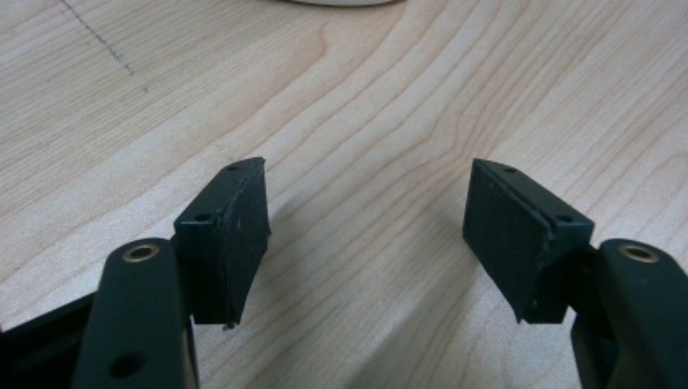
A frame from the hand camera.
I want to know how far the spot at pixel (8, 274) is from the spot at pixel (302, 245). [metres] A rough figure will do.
0.08 metres
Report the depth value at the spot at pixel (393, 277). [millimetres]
102 millimetres
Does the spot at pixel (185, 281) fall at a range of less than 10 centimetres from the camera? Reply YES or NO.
YES
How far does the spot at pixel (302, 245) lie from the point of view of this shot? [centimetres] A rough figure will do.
11 centimetres
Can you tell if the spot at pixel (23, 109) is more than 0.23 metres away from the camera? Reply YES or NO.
NO
